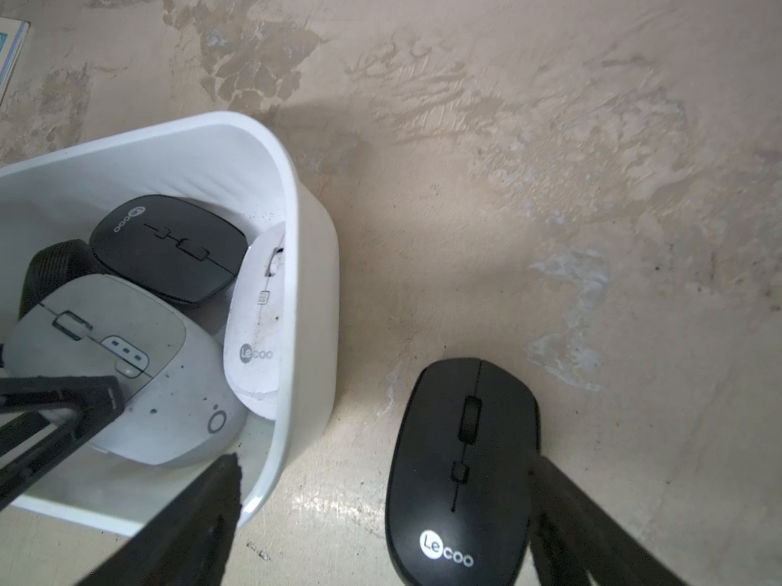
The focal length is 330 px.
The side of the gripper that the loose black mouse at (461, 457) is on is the right.
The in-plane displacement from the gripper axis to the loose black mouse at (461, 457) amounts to 1.2 in to the right and 1.2 in down.
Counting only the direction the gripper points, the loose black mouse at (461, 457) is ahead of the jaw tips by 1.2 in.
